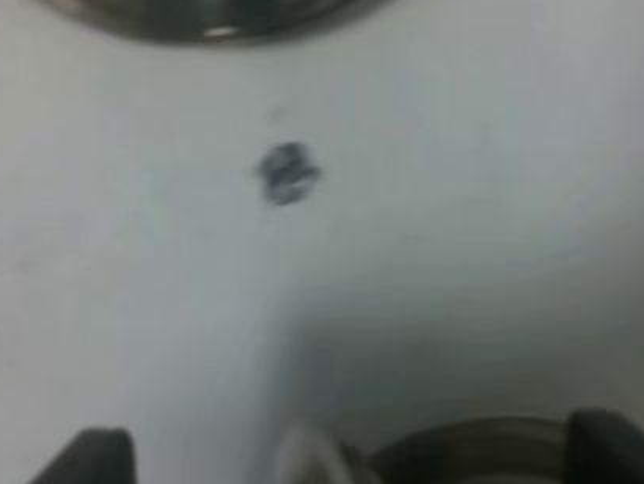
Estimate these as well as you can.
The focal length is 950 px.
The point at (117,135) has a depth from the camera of 16 centimeters.
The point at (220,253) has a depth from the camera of 16 centimeters.
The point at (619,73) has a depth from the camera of 17 centimeters.
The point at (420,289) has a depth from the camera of 17 centimeters.
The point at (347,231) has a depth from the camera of 17 centimeters.
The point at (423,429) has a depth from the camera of 18 centimeters.
